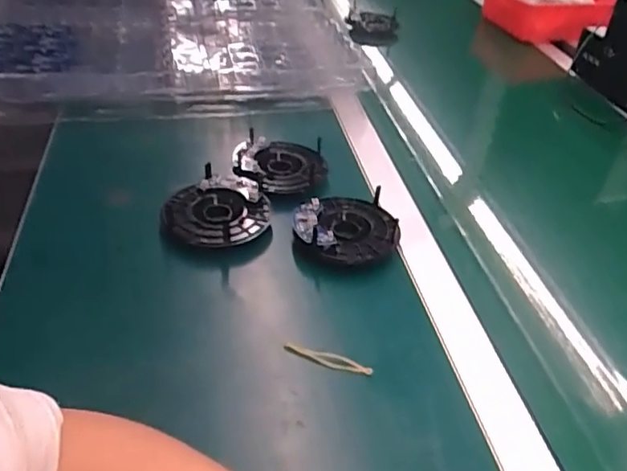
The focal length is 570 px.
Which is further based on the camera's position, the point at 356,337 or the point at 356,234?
the point at 356,234

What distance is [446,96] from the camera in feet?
4.10

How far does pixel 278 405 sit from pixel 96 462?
137 millimetres

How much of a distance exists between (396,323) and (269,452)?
0.15 metres

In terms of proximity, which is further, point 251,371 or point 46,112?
point 46,112

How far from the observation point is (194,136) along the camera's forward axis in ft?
2.37

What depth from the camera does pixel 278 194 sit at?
590 mm

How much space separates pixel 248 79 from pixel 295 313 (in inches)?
15.28

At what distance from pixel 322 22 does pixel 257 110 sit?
0.33 meters

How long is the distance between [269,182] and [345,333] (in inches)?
8.35

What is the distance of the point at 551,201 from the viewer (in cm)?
100.3

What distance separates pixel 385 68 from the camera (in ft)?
3.60

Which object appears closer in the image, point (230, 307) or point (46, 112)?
point (230, 307)

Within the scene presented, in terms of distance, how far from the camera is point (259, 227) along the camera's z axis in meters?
0.54

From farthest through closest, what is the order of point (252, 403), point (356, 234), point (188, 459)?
point (356, 234)
point (252, 403)
point (188, 459)

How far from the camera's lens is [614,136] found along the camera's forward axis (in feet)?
2.80

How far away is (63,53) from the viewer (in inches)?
31.94

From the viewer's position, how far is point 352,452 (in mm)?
377

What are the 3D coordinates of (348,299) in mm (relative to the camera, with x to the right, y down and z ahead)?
(30, 54, 482)

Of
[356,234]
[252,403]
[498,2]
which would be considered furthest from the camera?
[498,2]

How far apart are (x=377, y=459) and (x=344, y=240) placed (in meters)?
0.21

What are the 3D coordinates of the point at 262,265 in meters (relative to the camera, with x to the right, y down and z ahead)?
(-0.046, 0.027, 0.518)

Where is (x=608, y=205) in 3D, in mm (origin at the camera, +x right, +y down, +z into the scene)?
(499, -51, 929)
